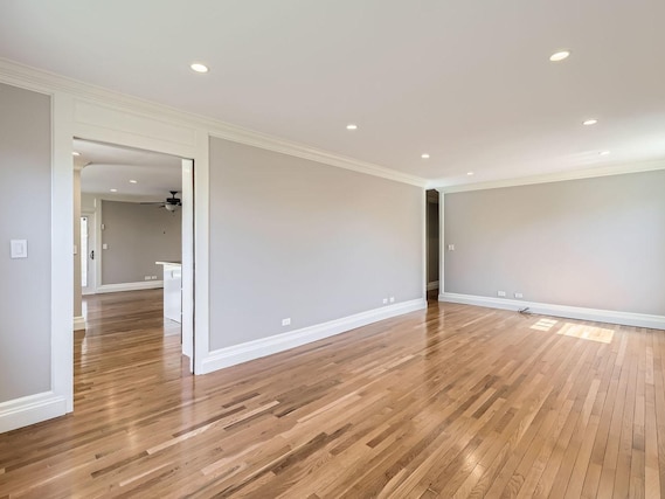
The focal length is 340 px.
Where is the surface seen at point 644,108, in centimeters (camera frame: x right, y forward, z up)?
(295, 310, 134)

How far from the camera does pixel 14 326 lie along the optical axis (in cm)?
265

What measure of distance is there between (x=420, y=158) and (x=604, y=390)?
3584mm

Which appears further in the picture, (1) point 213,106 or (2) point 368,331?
(2) point 368,331

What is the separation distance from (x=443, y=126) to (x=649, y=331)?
473cm

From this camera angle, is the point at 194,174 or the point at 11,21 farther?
the point at 194,174

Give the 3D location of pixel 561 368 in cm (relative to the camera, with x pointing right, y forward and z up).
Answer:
(253, 366, -132)

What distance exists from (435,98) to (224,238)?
256 centimetres

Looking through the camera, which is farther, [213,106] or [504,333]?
[504,333]

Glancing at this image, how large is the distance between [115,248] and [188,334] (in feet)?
24.6

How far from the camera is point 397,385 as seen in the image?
330 centimetres

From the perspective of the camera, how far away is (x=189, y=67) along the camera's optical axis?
252cm

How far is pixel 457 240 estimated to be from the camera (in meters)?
7.54

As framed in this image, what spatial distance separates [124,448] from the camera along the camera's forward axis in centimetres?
236

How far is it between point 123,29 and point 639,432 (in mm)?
4403

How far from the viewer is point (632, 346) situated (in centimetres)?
438

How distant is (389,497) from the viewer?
1.84 meters

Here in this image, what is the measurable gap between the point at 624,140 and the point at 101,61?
555 centimetres

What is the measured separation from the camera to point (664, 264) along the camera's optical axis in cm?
511

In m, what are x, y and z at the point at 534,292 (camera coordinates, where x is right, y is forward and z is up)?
(3.92, 6.44, -0.84)

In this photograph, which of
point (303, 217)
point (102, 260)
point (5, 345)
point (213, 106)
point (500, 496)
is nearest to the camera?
point (500, 496)

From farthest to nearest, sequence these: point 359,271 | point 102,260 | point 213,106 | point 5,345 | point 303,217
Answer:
point 102,260 > point 359,271 > point 303,217 > point 213,106 > point 5,345

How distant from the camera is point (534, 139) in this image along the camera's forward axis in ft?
13.5
